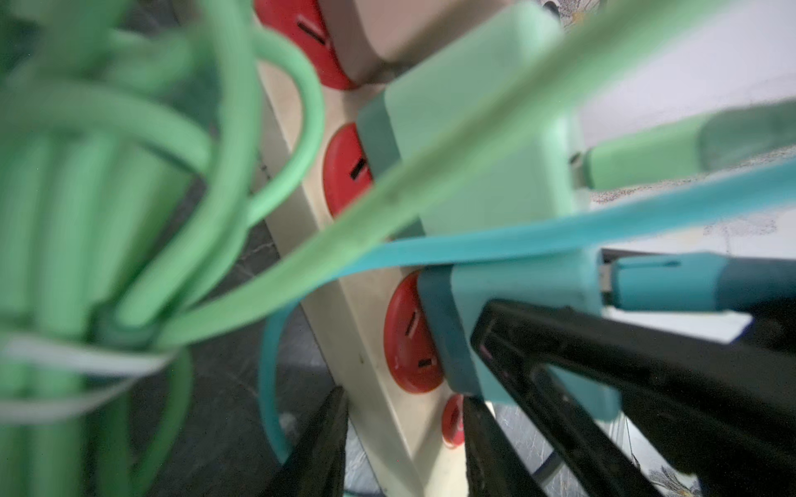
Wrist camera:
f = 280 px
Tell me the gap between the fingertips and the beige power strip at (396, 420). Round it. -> approx. 1 cm
